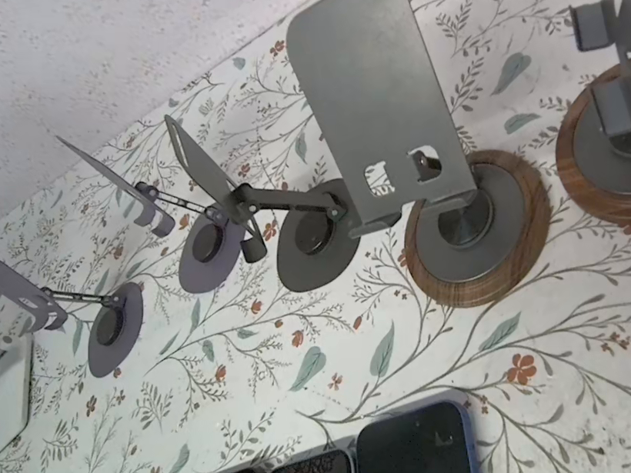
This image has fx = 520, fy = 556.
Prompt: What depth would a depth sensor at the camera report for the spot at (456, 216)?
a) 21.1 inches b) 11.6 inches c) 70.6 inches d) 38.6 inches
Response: b

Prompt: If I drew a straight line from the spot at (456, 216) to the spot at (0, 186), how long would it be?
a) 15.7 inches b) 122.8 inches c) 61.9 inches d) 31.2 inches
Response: d

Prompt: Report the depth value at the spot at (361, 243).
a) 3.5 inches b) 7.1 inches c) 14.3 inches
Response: c

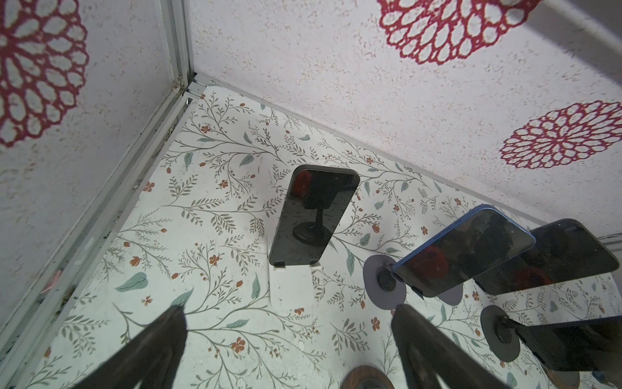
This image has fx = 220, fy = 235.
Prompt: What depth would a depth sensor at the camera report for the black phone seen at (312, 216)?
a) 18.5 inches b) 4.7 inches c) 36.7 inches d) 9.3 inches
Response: d

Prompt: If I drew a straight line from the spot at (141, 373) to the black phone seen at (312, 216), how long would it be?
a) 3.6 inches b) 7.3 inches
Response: b

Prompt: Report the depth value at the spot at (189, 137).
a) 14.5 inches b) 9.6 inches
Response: a

